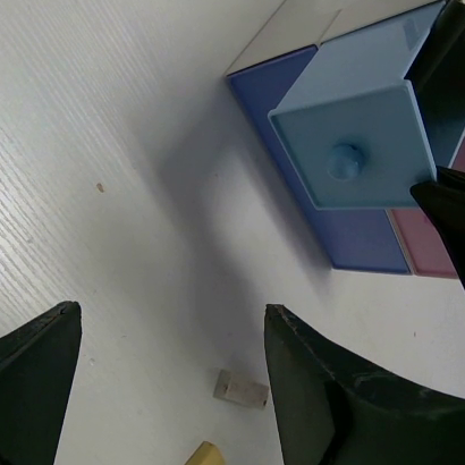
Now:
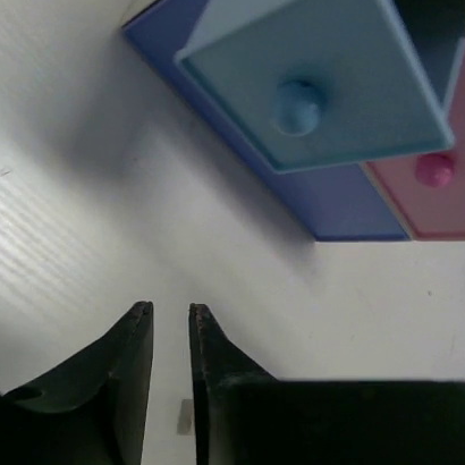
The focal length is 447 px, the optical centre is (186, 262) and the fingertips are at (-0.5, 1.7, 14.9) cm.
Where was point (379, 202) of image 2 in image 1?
[392, 241]
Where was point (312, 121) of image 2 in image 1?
[353, 173]
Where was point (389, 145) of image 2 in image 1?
[407, 199]
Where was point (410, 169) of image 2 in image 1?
[422, 218]
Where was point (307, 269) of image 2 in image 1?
[325, 290]
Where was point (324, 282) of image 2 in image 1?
[335, 305]
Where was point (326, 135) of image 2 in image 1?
[360, 185]
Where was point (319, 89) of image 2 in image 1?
[362, 152]
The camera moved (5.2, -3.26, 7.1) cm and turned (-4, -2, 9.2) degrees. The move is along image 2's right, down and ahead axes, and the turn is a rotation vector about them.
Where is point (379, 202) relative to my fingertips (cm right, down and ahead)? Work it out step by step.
Match in image 1: (392, 241)
Lens distortion: small
Corrected for the turn = (392, 241) rotated by (4, 2, -9.2) degrees = (404, 174)
Parallax in y = 174 − 202 = -28 px
Pixels from centre = 174 − 262 = -88 px
Depth = (focal length × move down − pixels from centre × move ahead) / parallax = (447 × (-3.26) − (-88) × 7.1) / (-28) = (-1457.22 − (-624.8)) / (-28) = -832.42 / (-28) = 29.7 cm
Right of the camera ≈ 13.0 cm
Down from the camera ≈ -4.1 cm
From the fingertips = (right, down, depth) − fingertips = (13.0, -4.1, 29.7) − (-0.5, 1.7, 14.9) = (13.5, -5.8, 14.8) cm
Between the fingers? no
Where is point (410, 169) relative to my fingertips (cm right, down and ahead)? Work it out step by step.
Match in image 1: (422, 218)
Lens distortion: small
Corrected for the turn = (422, 218) rotated by (4, 2, -9.2) degrees = (432, 145)
Parallax in y = 145 − 169 = -24 px
Pixels from centre = 145 − 262 = -117 px
Depth = (focal length × move down − pixels from centre × move ahead) / parallax = (447 × (-3.26) − (-117) × 7.1) / (-24) = (-1457.22 − (-830.7)) / (-24) = -626.52 / (-24) = 26.1 cm
Right of the camera ≈ 13.2 cm
Down from the camera ≈ -5.5 cm
From the fingertips = (right, down, depth) − fingertips = (13.2, -5.5, 26.1) − (-0.5, 1.7, 14.9) = (13.7, -7.2, 11.2) cm
Between the fingers? no
